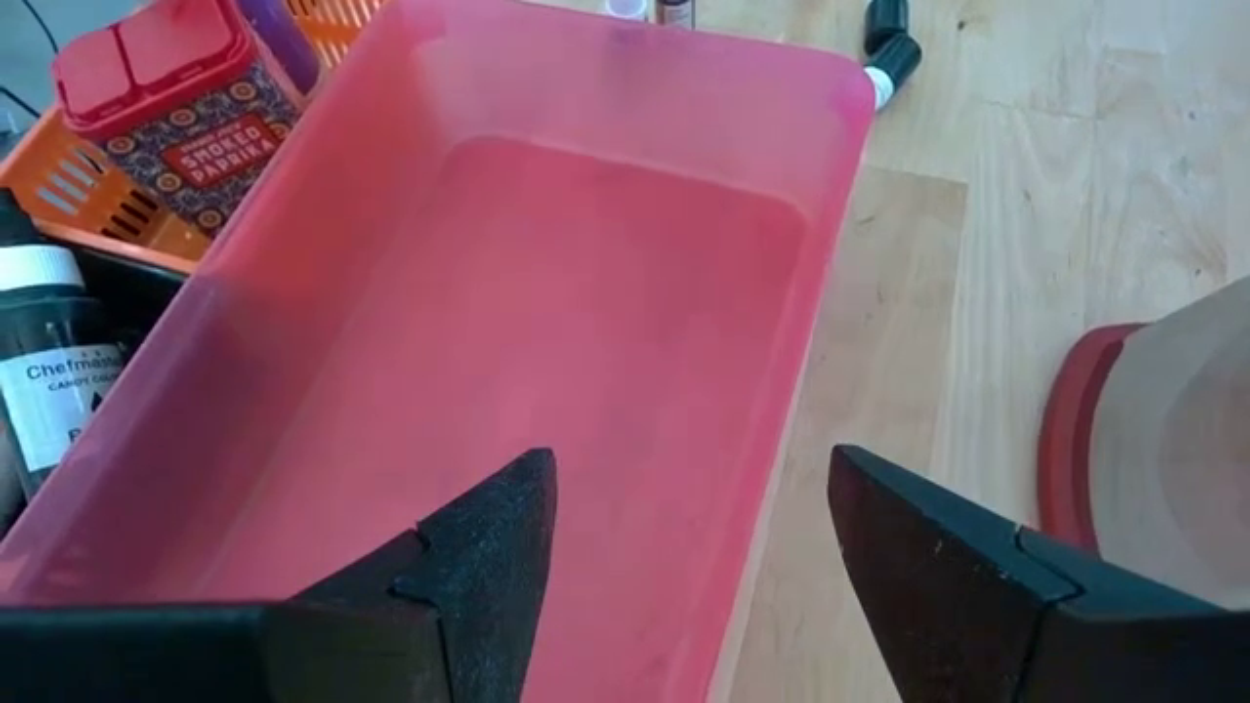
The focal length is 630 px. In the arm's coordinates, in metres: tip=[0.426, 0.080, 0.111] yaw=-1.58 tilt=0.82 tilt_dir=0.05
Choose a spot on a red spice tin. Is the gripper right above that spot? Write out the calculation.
Red spice tin: at (176, 90)
Going straight down, the gripper lands at: (687, 570)
Offset right in the picture ≈ -0.164 m
Offset up in the picture ≈ 0.143 m
Picture right, in the arm's axes = (cos(yaw), sin(yaw)) = (cos(-1.58), sin(-1.58)) = (-0.009, -1.000)
Picture up, in the arm's axes = (-sin(yaw), cos(yaw)) = (1.000, -0.009)
Move = offset right · picture right + offset up · picture up = -0.164 · (-0.009, -1.000) + 0.143 · (1.000, -0.009) = (0.144, 0.163) m
Goal = tip + move = (0.426, 0.080) + (0.144, 0.163) = (0.570, 0.243) m
Length of the move = √(0.144² + 0.163²) = 0.217 m
Lined up (within 0.02 m)? 0.217 ≥ 0.02, so no
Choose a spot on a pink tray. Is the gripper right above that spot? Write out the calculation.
Pink tray: at (510, 274)
Going straight down, the gripper lands at: (687, 570)
Offset right in the picture ≈ -0.068 m
Offset up in the picture ≈ 0.118 m
Picture right, in the arm's axes = (cos(yaw), sin(yaw)) = (cos(-1.58), sin(-1.58)) = (-0.009, -1.000)
Picture up, in the arm's axes = (-sin(yaw), cos(yaw)) = (1.000, -0.009)
Move = offset right · picture right + offset up · picture up = -0.068 · (-0.009, -1.000) + 0.118 · (1.000, -0.009) = (0.119, 0.067) m
Goal = tip + move = (0.426, 0.080) + (0.119, 0.067) = (0.545, 0.147) m
Length of the move = √(0.119² + 0.067²) = 0.137 m
Lined up (within 0.02 m)? 0.137 ≥ 0.02, so no
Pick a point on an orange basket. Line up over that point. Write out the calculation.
Orange basket: at (92, 211)
Going straight down, the gripper lands at: (687, 570)
Offset right in the picture ≈ -0.240 m
Offset up in the picture ≈ 0.142 m
Picture right, in the arm's axes = (cos(yaw), sin(yaw)) = (cos(-1.58), sin(-1.58)) = (-0.009, -1.000)
Picture up, in the arm's axes = (-sin(yaw), cos(yaw)) = (1.000, -0.009)
Move = offset right · picture right + offset up · picture up = -0.240 · (-0.009, -1.000) + 0.142 · (1.000, -0.009) = (0.144, 0.239) m
Goal = tip + move = (0.426, 0.080) + (0.144, 0.239) = (0.570, 0.319) m
Length of the move = √(0.144² + 0.239²) = 0.279 m
Already lined up (within 0.02 m)? 0.279 ≥ 0.02, so no
